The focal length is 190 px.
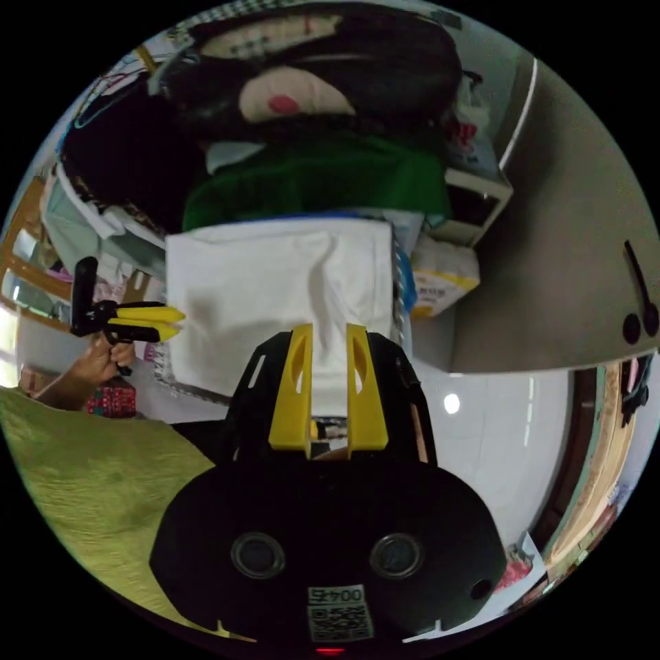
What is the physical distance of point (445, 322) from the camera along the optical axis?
4.180 ft

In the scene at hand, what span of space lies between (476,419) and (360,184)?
1662 millimetres

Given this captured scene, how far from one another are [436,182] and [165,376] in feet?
2.373

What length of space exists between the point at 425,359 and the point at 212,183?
4.839 ft

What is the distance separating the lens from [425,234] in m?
0.735

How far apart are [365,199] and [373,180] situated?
0.147ft

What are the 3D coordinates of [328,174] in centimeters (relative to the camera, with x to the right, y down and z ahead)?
(-0.8, -32.9, 31.1)

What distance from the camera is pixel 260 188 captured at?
0.335 meters

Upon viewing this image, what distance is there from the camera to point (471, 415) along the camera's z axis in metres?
1.175

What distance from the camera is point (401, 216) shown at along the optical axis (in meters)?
0.435

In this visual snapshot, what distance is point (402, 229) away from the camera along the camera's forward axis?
18.64 inches

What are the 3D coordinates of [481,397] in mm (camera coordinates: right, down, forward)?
(1134, 469, 1164)

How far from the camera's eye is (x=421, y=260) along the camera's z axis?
0.720 m

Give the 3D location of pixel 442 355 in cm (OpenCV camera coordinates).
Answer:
(80.3, 14.4, 127.7)

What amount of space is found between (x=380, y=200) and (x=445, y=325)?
1.206 metres

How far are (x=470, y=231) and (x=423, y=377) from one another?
100.3 centimetres

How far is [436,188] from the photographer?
0.944ft

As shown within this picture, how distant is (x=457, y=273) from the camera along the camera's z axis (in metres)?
0.701
